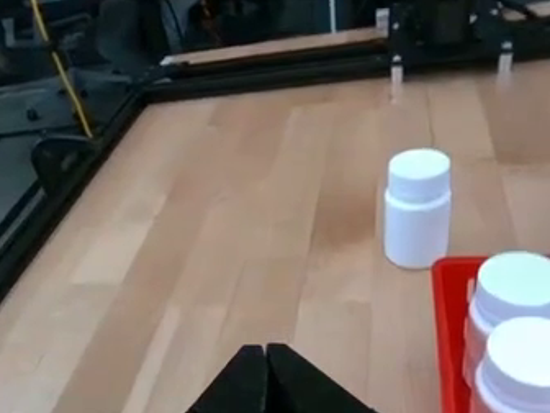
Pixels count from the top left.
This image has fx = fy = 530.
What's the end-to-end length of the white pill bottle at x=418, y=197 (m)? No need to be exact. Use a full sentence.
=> The maximum extent of the white pill bottle at x=418, y=197 is roughly 0.07 m.
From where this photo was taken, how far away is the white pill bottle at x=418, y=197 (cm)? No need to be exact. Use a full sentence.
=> From the lens, the white pill bottle at x=418, y=197 is about 31 cm away.
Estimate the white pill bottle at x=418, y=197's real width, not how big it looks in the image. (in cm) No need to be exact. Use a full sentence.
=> Width-wise, the white pill bottle at x=418, y=197 comes in at 4 cm.
